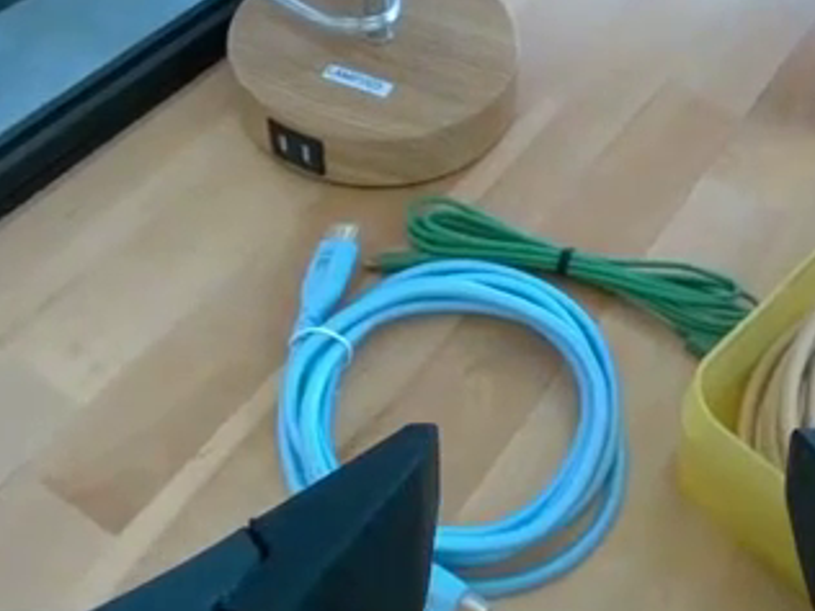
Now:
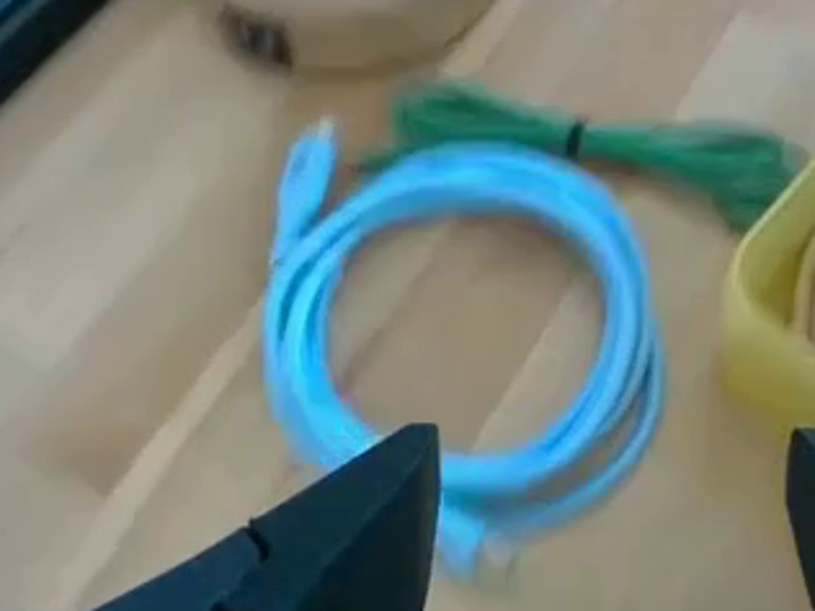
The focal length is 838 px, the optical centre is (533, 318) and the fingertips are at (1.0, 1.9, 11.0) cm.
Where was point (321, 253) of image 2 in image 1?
[336, 338]
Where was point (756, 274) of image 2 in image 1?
[710, 392]
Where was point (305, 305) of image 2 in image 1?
[320, 381]
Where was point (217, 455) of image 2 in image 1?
[224, 505]
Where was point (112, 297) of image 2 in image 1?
[141, 356]
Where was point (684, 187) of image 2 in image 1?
[653, 313]
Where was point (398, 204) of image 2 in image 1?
[407, 303]
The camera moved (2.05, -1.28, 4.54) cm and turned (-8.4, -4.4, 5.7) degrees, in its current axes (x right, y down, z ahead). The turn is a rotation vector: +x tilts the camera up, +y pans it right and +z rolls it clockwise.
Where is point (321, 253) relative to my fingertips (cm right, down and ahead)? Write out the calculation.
Match in image 1: (336, 338)
Lens distortion: small
With the camera's turn undone = (336, 338) rotated by (8.4, 4.4, -5.7) degrees = (399, 232)
Parallax in x = 399 - 321 = 78 px
Pixels from centre = 399 - 533 = -134 px
Depth = (focal length · move right - pixels from centre · move ahead) / parallax = (838 · 2.05 - (-134) · 4.54) / 78 = (1717.9 - (-608.36)) / 78 = 2326.26 / 78 = 29.8 cm
Right of the camera = (x - centre x) · depth / focal length = (321 - 533) · 29.8 / 838 = -7.5 cm
Down from the camera = (y - centre y) · depth / focal length = (253 - 318) · 29.8 / 838 = -2.3 cm
From the fingertips = (right, down, depth) - fingertips = (-7.5, -2.3, 29.8) - (1.0, 1.9, 11.0) = (-8.5, -4.2, 18.8) cm
Between the fingers? no
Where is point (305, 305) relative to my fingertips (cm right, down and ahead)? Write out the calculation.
Match in image 1: (320, 381)
Lens distortion: small
With the camera's turn undone = (320, 381) rotated by (8.4, 4.4, -5.7) degrees = (389, 275)
Parallax in x = 389 - 305 = 84 px
Pixels from centre = 389 - 533 = -144 px
Depth = (focal length · move right - pixels from centre · move ahead) / parallax = (838 · 2.05 - (-144) · 4.54) / 84 = (1717.9 - (-653.76)) / 84 = 2371.66 / 84 = 28.2 cm
Right of the camera = (x - centre x) · depth / focal length = (305 - 533) · 28.2 / 838 = -7.7 cm
Down from the camera = (y - centre y) · depth / focal length = (305 - 318) · 28.2 / 838 = -0.4 cm
From the fingertips = (right, down, depth) - fingertips = (-7.7, -0.4, 28.2) - (1.0, 1.9, 11.0) = (-8.7, -2.3, 17.2) cm
Between the fingers? no
